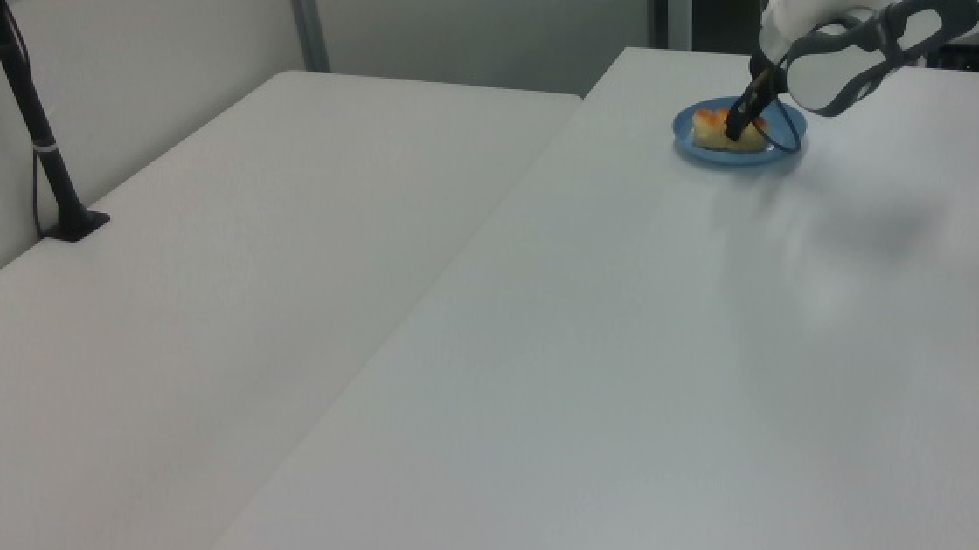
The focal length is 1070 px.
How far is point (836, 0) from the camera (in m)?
1.272
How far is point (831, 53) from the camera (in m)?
1.212
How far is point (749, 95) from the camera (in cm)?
146.1
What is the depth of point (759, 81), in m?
1.436
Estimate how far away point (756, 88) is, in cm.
144.8
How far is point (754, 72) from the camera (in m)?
1.437
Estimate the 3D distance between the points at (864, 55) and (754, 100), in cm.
28.7
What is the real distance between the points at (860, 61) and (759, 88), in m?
0.264
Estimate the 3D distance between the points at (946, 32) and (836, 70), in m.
0.137
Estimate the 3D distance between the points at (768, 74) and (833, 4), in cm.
15.7
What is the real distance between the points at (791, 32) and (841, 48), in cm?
15.1
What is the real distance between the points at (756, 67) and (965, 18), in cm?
37.2
